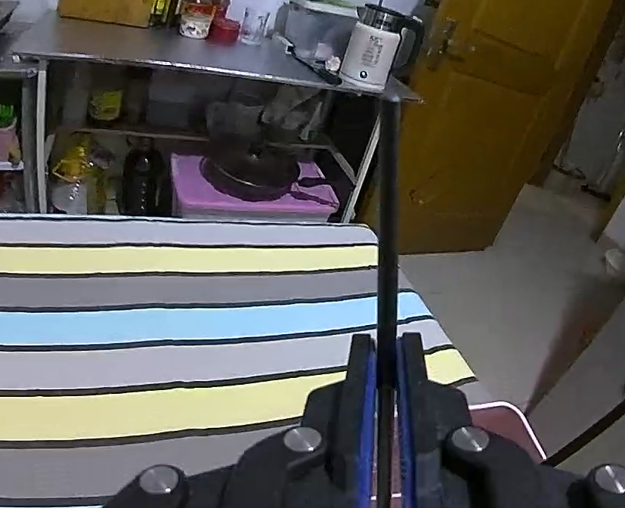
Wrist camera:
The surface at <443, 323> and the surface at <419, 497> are 5.4 feet apart.
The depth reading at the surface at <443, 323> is 5.4 feet.
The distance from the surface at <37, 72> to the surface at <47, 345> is 2.8 feet.
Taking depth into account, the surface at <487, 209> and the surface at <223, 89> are 4.1 feet apart.
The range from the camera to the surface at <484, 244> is 7.1 feet.
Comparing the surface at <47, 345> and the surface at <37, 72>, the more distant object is the surface at <37, 72>.
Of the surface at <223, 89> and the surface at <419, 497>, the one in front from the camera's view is the surface at <419, 497>.
